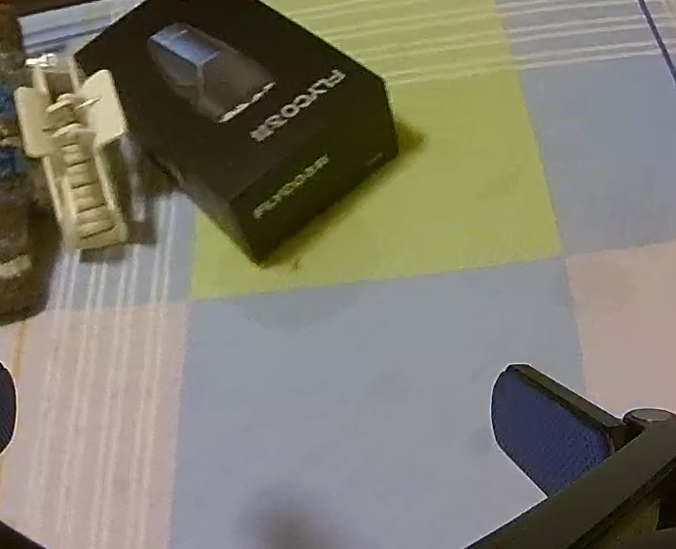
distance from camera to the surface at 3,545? The camera's distance to the surface at 3,545 comes out to 6.2 cm.
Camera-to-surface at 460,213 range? The scene depth at the surface at 460,213 is 29.1 cm.
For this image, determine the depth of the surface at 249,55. The camera sees the surface at 249,55 at a depth of 28.9 cm.
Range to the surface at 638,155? From where the picture was taken, the surface at 638,155 is about 28.9 cm away.
